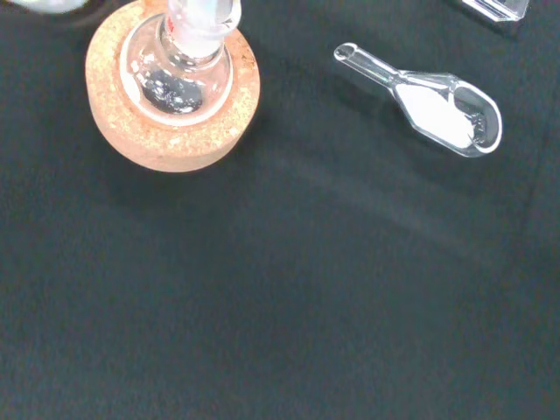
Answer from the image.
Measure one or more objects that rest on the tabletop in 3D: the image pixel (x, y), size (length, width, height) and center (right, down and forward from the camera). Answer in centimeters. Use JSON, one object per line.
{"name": "glass weighing funnel", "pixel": [454, 114], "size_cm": [10.5, 3.2, 2.2], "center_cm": [7.9, -6.4, 30.6]}

